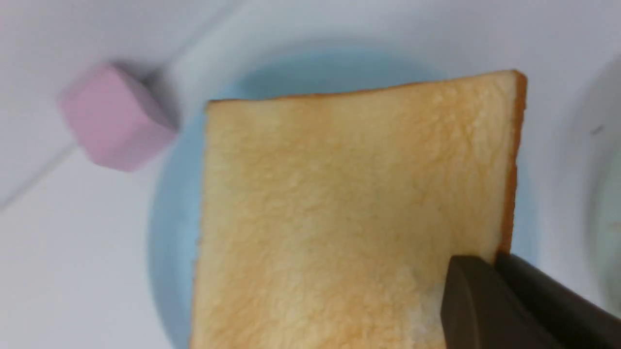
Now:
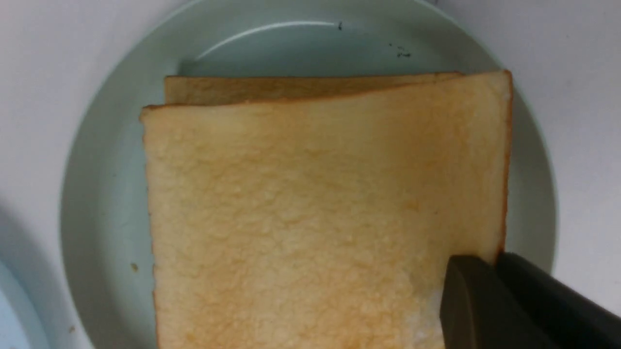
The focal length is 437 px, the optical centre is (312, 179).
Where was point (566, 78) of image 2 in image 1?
out of view
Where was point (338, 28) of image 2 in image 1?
out of view
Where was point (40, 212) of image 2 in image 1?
[545, 141]
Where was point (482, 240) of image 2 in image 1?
moved
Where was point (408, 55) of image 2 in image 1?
out of view
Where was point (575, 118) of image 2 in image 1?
out of view
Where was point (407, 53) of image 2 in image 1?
out of view
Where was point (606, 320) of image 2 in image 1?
on the gripper
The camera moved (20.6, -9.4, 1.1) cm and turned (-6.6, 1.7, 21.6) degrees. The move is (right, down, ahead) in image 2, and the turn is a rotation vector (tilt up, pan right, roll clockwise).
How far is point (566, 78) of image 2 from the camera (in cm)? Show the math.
Match in image 1: out of view, so can't triangulate
Depth by eye ≈ 16.9 cm
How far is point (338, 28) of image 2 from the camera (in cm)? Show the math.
Match in image 1: out of view, so can't triangulate
Depth by eye ≈ 16.5 cm
